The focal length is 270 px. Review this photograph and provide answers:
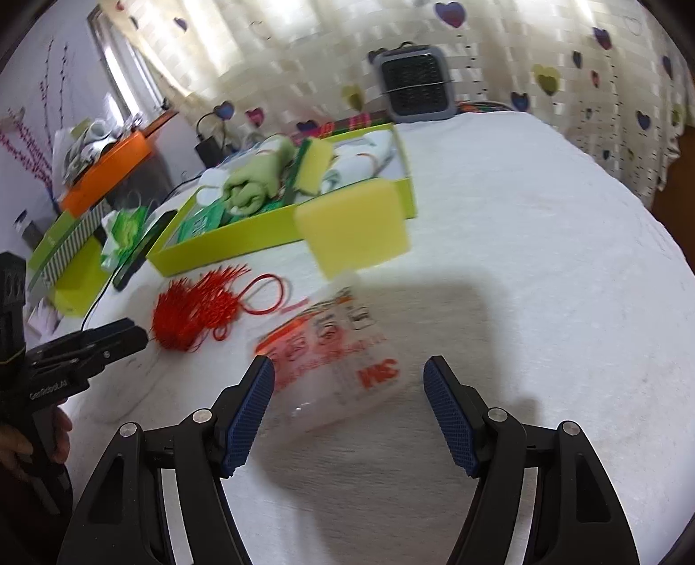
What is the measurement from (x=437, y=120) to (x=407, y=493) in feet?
1.478

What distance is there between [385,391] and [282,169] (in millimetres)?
216

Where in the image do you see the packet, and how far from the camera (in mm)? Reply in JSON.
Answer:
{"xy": [340, 348], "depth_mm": 123}

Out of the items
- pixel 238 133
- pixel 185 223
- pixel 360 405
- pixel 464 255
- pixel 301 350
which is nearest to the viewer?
pixel 360 405

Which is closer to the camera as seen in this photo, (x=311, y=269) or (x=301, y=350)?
(x=301, y=350)

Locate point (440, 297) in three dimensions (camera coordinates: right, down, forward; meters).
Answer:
(0.051, 0.008, 0.144)

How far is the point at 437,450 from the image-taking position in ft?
0.305

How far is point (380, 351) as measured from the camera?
118 mm

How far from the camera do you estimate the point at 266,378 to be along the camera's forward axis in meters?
0.103

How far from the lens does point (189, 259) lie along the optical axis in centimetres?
23.7

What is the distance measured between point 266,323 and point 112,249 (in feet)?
1.448

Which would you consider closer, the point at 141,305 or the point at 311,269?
the point at 311,269

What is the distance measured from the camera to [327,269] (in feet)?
0.571

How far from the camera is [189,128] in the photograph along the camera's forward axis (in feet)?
1.686

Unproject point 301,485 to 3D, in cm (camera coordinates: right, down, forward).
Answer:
(-2.1, 9.1, 9.7)

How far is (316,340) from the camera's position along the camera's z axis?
0.131 m

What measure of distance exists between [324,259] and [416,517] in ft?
0.483

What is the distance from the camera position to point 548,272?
0.425 ft
